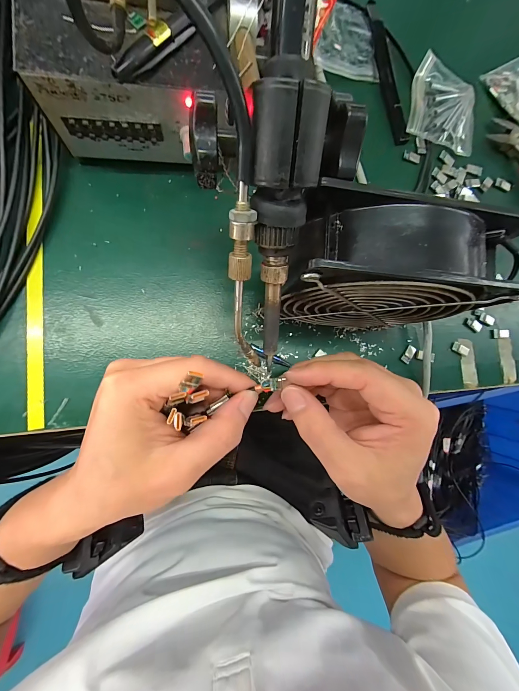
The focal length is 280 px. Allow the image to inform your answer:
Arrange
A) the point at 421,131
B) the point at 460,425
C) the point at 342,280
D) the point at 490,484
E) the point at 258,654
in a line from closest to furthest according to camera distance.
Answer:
the point at 342,280
the point at 258,654
the point at 421,131
the point at 460,425
the point at 490,484

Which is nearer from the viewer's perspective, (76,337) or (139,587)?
(76,337)

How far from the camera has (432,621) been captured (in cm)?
25.0

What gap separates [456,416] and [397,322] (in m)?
0.77

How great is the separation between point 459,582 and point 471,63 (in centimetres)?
53.2

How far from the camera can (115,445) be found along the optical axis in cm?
14.0

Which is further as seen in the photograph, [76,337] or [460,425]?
[460,425]

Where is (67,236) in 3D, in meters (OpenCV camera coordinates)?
(-0.143, -0.082, 0.210)

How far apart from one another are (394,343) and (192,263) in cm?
18.7

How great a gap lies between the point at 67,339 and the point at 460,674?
387 millimetres

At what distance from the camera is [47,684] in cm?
18.2

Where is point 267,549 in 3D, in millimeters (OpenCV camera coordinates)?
(9, 235, 323)

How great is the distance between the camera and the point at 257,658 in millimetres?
200

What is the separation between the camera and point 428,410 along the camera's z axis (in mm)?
158

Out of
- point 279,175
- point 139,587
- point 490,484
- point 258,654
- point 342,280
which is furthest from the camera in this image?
point 490,484

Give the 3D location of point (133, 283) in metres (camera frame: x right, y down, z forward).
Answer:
(-0.098, -0.048, 0.218)

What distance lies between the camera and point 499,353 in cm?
26.7

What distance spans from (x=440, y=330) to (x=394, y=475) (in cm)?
16.0

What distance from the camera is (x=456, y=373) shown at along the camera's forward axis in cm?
26.2

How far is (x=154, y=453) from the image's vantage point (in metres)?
0.15

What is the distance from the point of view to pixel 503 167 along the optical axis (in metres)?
0.28

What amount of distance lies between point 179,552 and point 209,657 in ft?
0.43

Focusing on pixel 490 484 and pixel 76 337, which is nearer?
pixel 76 337
